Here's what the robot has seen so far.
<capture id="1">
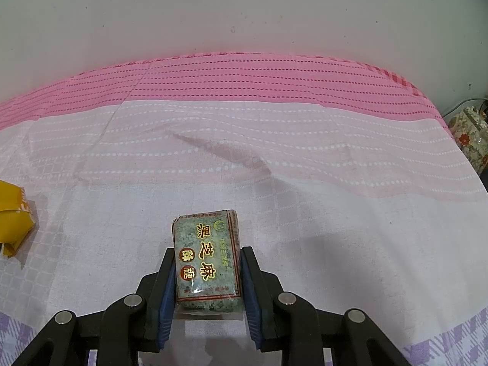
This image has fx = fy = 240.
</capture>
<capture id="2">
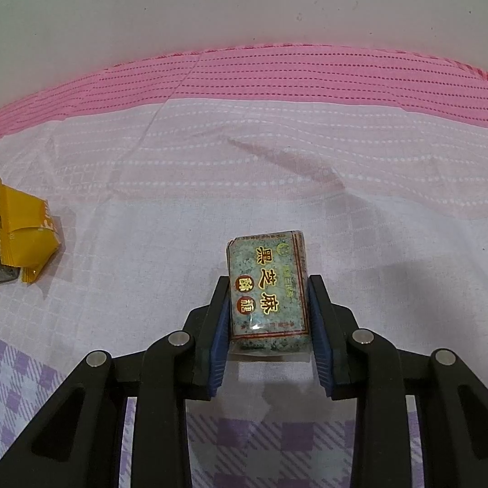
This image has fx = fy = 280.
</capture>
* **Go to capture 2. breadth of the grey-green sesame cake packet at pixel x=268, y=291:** 2.8 centimetres
